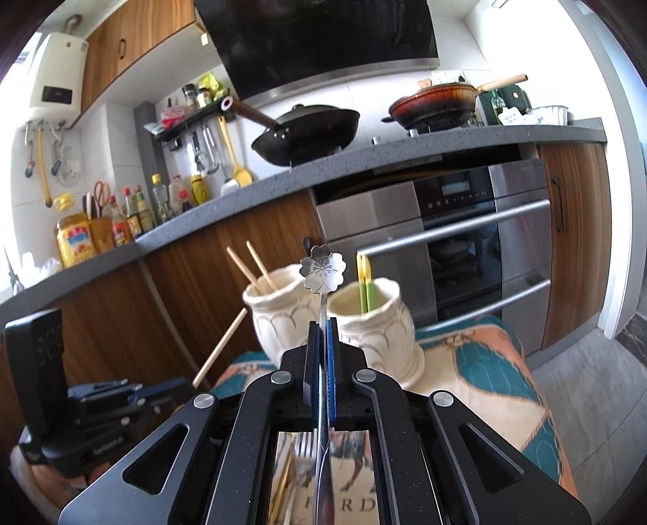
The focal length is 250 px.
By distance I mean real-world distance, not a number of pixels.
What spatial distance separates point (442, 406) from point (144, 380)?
2.095ft

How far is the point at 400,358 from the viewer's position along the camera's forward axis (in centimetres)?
23.1

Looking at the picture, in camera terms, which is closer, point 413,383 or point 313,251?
point 313,251

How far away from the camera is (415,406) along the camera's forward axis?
0.232 feet

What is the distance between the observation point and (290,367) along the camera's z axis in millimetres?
90

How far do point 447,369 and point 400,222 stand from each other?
31.5 centimetres

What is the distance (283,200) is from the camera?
1.584ft

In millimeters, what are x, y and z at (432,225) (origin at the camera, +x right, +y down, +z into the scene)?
(227, -86, 481)

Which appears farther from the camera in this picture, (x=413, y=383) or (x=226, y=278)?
(x=226, y=278)

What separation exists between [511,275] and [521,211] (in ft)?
0.576

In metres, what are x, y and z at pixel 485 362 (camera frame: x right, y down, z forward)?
(0.190, 0.114, 0.234)

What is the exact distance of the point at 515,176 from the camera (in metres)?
0.429

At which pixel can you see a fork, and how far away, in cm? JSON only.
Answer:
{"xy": [301, 444], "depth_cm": 21.2}

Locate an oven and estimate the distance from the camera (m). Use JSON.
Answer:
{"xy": [485, 250], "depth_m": 0.490}

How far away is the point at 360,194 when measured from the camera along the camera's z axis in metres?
0.473

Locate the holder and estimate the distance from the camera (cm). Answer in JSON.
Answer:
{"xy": [364, 327], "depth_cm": 22.0}

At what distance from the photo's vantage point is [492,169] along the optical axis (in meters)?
0.431

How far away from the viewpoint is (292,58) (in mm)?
734

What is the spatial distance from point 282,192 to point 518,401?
481 mm

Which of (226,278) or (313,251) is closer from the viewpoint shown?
(313,251)
